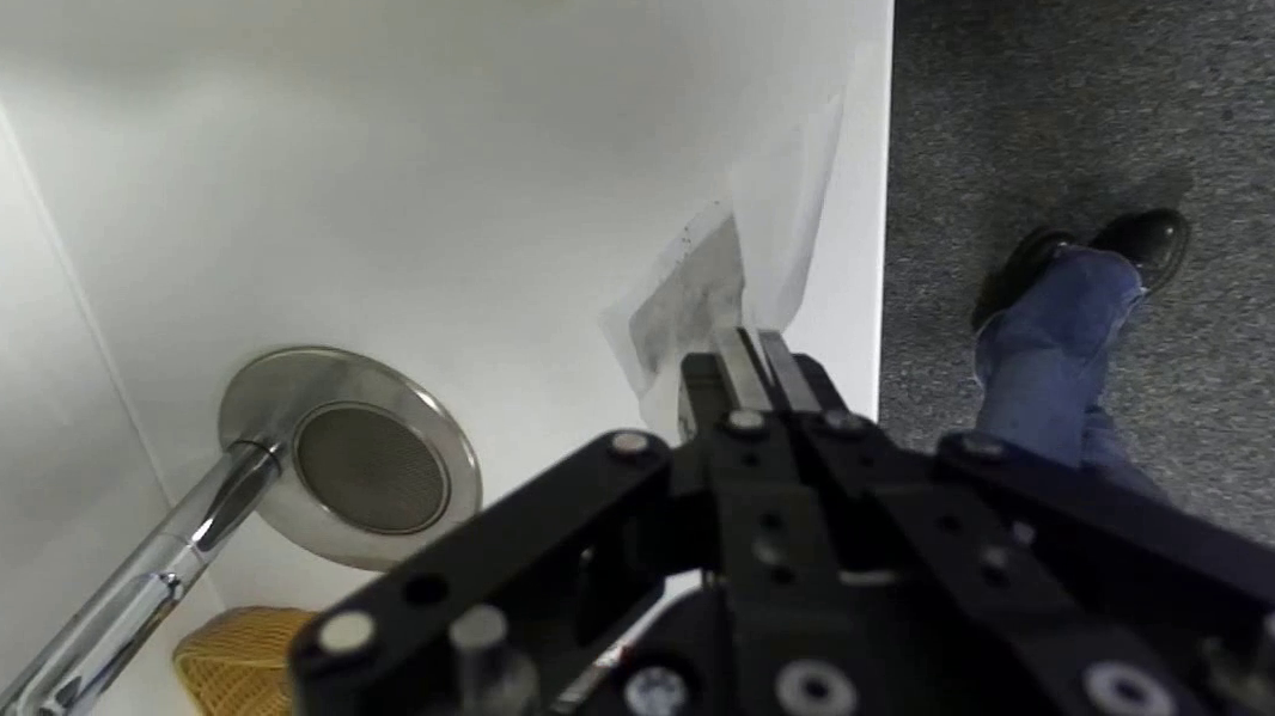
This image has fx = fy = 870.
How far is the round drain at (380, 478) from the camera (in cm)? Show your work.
Real size ≈ 12.8 cm
Opposite edges: (311, 417), (431, 523)
Size in the image = √((431 − 311)² + (523 − 417)²) = 160 px
Depth = focal length × real size / size in the image = 870 × 12.8 / 160 = 69.6 cm
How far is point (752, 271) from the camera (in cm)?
17.6
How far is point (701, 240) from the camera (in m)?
0.18
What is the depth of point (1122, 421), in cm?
178.7
